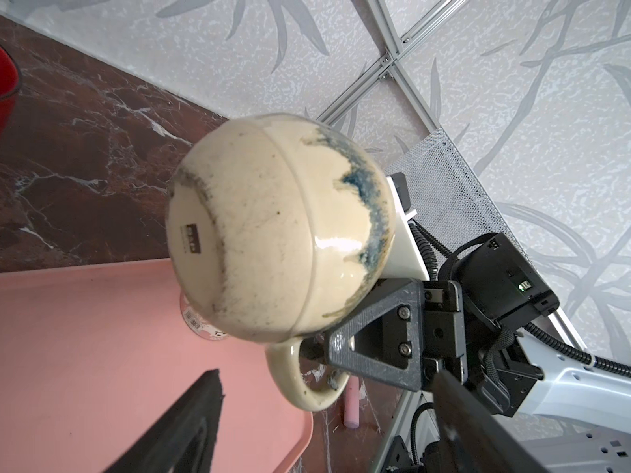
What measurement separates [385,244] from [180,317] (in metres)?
0.293

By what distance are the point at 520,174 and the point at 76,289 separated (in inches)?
31.20

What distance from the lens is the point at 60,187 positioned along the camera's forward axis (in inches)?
11.59

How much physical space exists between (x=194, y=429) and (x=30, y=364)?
0.234 meters

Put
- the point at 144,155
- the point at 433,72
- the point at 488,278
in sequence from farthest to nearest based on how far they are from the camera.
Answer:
the point at 433,72
the point at 144,155
the point at 488,278

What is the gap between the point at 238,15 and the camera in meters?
0.488

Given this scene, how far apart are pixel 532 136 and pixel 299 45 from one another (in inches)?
22.14

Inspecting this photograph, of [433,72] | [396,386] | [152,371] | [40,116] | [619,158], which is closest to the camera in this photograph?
[396,386]

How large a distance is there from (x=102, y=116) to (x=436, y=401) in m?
0.482

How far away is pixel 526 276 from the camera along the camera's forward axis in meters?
0.203

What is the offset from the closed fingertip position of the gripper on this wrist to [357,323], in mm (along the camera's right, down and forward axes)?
(18, -5, 51)

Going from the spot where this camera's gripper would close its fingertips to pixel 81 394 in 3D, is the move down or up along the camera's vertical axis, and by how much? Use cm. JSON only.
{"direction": "down", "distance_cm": 7.1}

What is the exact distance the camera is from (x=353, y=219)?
94mm

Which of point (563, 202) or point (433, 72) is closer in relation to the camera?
point (563, 202)

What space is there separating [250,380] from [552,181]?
0.706 metres

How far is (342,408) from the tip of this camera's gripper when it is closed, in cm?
42.4

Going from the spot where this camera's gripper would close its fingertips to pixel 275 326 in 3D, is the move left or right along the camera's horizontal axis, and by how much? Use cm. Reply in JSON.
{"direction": "left", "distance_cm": 1.9}

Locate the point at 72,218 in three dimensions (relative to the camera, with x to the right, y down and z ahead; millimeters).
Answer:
(-250, -18, 289)

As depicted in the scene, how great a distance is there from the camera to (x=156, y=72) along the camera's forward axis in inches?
19.94

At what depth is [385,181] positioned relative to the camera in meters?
0.117

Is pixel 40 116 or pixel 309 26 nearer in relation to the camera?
pixel 40 116

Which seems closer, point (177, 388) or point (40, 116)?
point (177, 388)

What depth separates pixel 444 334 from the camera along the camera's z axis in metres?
0.172

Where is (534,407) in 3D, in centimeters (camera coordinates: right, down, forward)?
(21.0, 15.3, 24.2)

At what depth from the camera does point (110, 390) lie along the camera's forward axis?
24.2 centimetres

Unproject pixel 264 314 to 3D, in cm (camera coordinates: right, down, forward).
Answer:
(-1.7, 2.4, 9.0)

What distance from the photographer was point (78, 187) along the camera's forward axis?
1.010 ft
